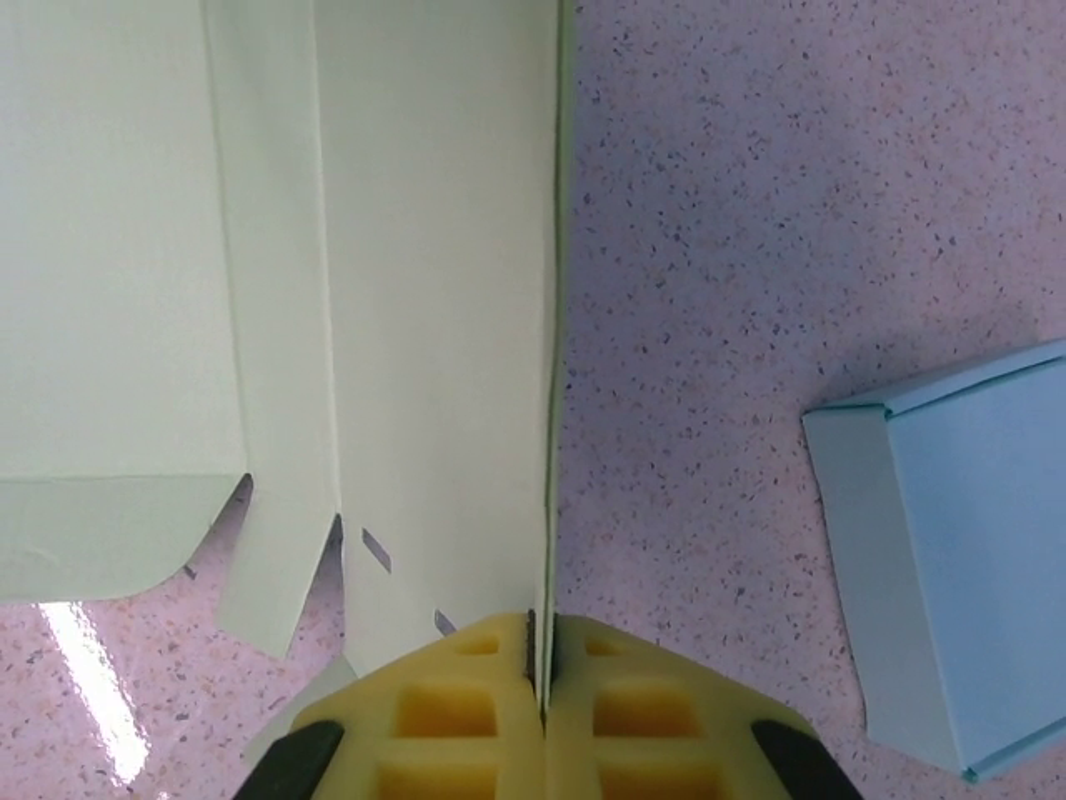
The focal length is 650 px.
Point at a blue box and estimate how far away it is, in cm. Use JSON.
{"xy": [966, 569], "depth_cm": 25.0}
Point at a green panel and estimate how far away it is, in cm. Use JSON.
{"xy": [435, 334], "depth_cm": 11.0}
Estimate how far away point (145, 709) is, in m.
0.213
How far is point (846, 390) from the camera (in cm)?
28.7
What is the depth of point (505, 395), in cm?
9.1
